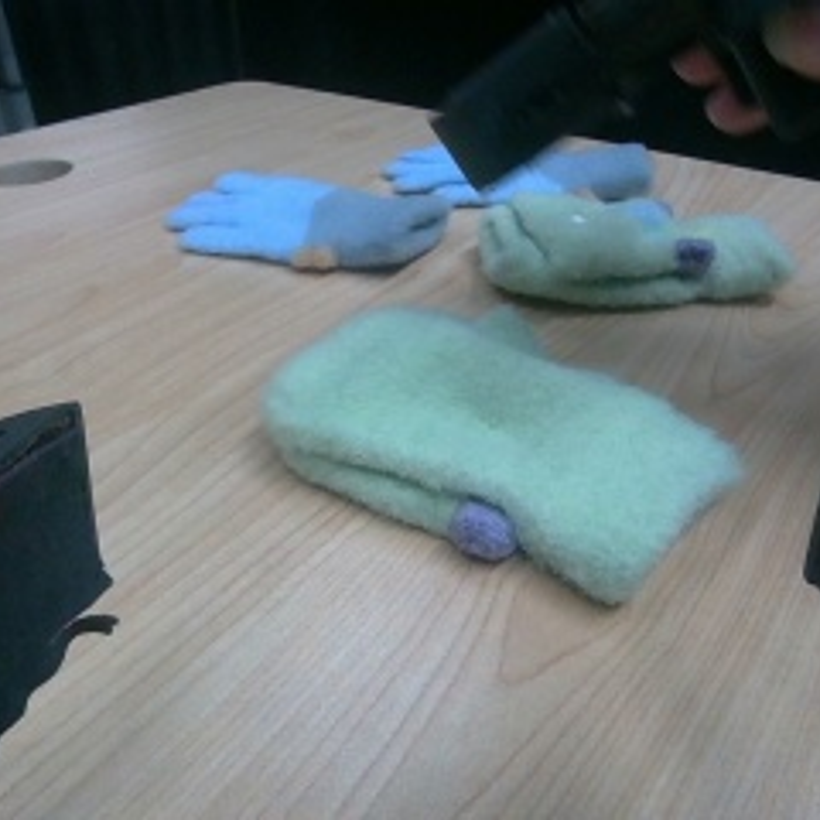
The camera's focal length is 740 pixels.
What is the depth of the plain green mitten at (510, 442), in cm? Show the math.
Real size ≈ 10.7 cm
Edges: (304, 348), (687, 523)
Size in the image = √((687 − 304)² + (523 − 348)²) = 421 px
Distance from the camera = focal length × real size ÷ size in the image = 740 × 10.7 ÷ 421 = 18.8 cm
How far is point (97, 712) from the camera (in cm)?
14.4
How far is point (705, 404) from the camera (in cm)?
22.8
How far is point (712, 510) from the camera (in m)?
0.19
